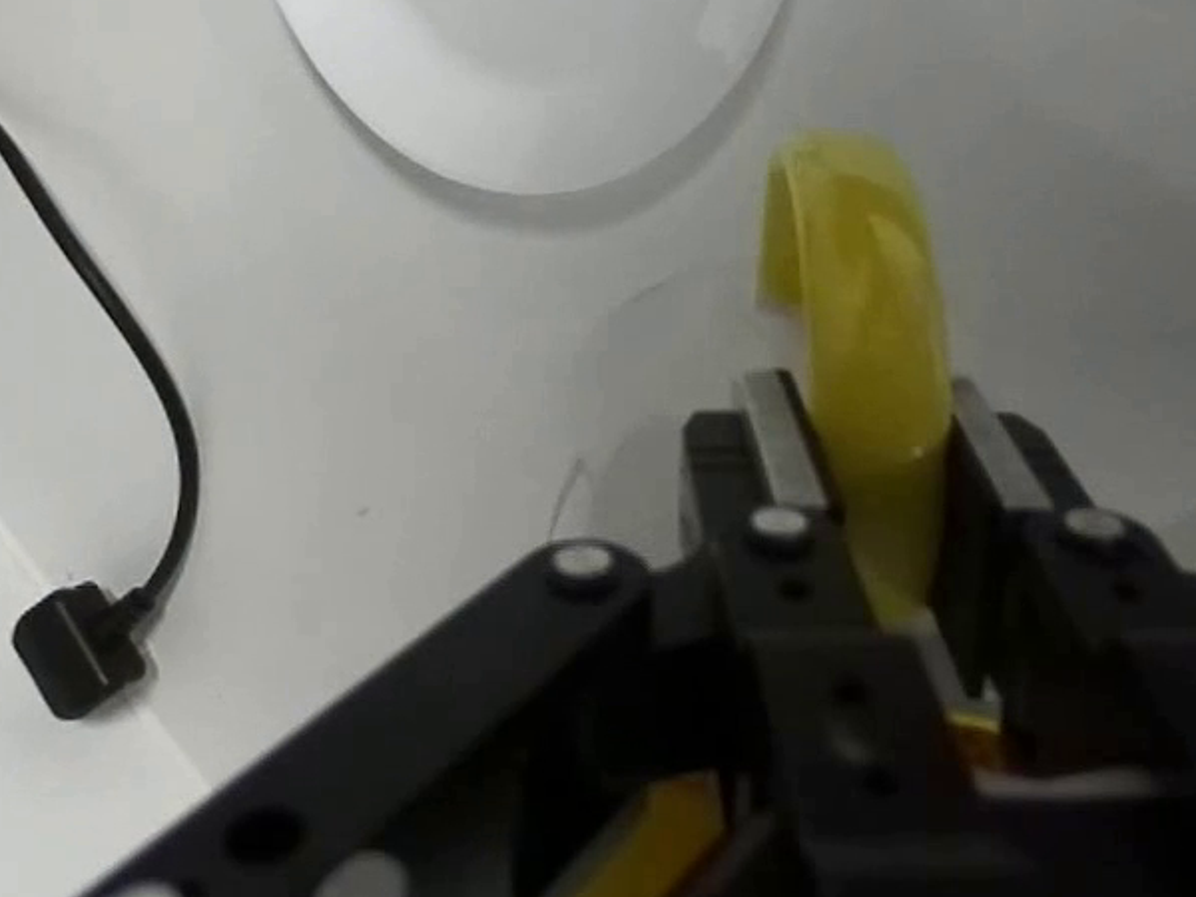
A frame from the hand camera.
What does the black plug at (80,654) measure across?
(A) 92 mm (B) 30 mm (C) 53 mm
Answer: (C) 53 mm
